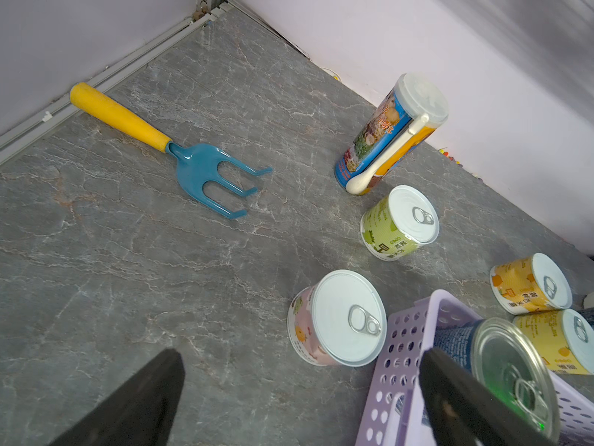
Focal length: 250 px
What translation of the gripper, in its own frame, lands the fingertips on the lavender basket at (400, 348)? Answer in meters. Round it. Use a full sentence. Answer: The gripper should go 0.11 m right, 0.14 m down and 0.11 m forward.
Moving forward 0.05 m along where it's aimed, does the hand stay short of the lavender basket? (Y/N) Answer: Y
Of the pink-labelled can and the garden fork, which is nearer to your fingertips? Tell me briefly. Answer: The pink-labelled can.
